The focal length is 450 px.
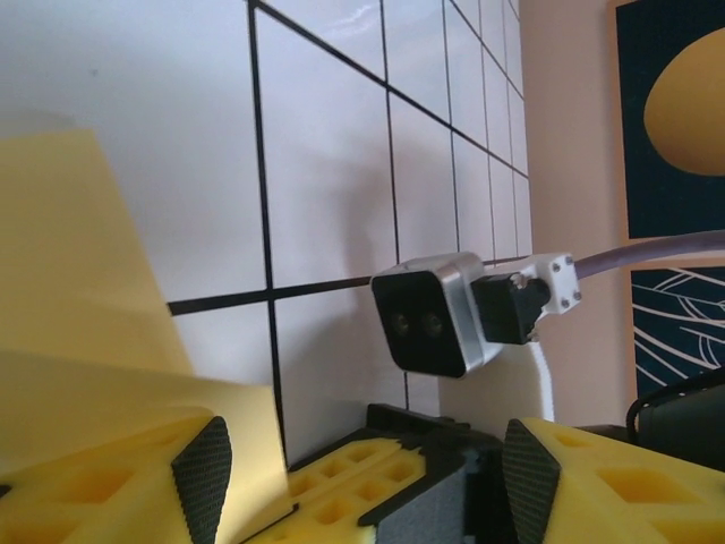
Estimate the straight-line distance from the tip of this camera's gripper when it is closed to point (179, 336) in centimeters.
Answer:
6.0

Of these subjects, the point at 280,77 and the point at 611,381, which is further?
the point at 611,381

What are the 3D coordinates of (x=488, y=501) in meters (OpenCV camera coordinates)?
(0.041, 0.072, 0.142)

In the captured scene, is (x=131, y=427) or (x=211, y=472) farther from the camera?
(x=131, y=427)

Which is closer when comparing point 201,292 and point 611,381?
point 201,292

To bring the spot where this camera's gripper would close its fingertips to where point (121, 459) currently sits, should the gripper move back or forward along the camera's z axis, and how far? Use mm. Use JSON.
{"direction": "back", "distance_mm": 21}

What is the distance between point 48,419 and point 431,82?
275 millimetres

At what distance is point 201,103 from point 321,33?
7.9 centimetres

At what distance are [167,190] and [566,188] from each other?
1.971ft

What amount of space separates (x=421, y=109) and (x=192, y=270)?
19.9 centimetres

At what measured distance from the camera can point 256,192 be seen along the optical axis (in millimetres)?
149

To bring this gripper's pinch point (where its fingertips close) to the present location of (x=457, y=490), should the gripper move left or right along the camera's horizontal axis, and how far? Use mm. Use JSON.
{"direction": "right", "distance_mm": 27}

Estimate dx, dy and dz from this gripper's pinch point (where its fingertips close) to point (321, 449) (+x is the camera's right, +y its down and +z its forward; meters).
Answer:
(-0.016, 0.032, 0.076)

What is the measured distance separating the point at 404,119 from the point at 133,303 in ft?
0.621

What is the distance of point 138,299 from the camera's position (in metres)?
0.111

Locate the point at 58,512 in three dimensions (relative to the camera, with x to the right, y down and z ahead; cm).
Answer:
(-4.0, 3.2, 5.9)

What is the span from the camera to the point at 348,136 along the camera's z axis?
20.0 centimetres

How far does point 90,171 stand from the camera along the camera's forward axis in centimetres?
10.2

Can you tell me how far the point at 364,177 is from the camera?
21.0 cm

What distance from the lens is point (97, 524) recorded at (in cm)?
5.6

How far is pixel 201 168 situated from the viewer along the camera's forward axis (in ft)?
0.425

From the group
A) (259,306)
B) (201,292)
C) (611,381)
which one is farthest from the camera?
(611,381)

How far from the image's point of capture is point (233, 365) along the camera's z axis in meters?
0.137

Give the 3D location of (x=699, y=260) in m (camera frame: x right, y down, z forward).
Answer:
(0.422, -0.018, 0.552)

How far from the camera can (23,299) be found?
0.292 feet

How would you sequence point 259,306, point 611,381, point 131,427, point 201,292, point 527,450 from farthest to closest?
point 611,381
point 259,306
point 201,292
point 131,427
point 527,450
